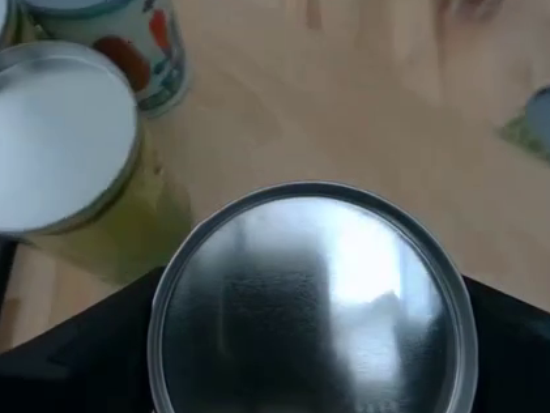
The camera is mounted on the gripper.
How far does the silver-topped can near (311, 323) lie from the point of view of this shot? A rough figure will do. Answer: around 8 cm
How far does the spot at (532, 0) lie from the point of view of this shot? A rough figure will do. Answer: around 46 cm
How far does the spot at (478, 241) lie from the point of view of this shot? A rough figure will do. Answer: around 22 cm
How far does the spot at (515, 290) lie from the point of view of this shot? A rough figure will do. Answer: around 21 cm
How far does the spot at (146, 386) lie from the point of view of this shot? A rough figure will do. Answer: around 8 cm
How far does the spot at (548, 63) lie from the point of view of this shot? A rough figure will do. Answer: around 43 cm
